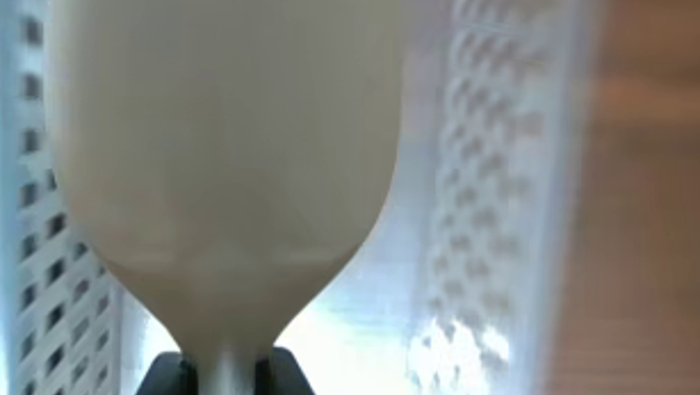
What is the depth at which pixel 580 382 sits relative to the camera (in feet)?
0.89

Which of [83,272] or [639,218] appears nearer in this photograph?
[83,272]

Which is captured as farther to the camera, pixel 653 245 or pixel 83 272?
pixel 653 245

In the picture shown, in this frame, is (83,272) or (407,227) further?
(407,227)

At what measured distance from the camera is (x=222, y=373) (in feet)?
0.31

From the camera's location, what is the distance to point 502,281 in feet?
0.86

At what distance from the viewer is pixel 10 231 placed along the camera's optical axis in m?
0.17

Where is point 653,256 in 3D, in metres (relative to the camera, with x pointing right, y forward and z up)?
(0.095, 0.260, -0.018)

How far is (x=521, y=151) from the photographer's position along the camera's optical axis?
0.25 metres

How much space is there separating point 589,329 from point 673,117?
2.90 inches

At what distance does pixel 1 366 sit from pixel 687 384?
8.59 inches

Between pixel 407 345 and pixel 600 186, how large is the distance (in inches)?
3.22

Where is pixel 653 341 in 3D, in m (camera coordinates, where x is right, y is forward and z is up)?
(0.096, 0.268, -0.046)

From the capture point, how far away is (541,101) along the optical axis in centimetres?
24.6

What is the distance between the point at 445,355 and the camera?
0.27 meters

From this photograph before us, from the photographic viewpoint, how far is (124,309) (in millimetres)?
260

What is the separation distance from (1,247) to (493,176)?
155 millimetres

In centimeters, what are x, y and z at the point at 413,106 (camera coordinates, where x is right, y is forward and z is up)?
(1.9, 24.4, 3.0)

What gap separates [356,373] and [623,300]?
0.296ft

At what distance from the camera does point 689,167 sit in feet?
0.83
